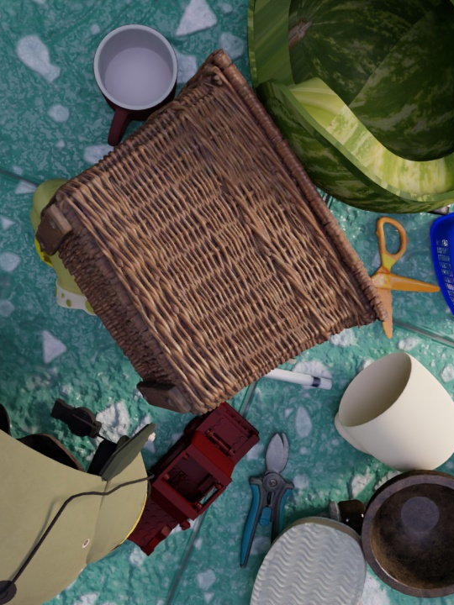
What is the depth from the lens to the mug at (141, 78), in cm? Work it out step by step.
Opposite edges: (117, 27), (117, 145)
True size across the view ~ 10.8 cm
Size in the image = 145 - 27 = 118 px
Focal length ~ 770 px
Depth = focal length * true size / size in the image = 770 * 10.8 / 118 = 70.5 cm
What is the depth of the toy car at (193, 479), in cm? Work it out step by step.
Opposite edges: (242, 415), (133, 543)
True size across the view ~ 16.7 cm
Size in the image = sqrt((242 - 133)**2 + (543 - 415)**2) = 168 px
Depth = focal length * true size / size in the image = 770 * 16.7 / 168 = 76.5 cm
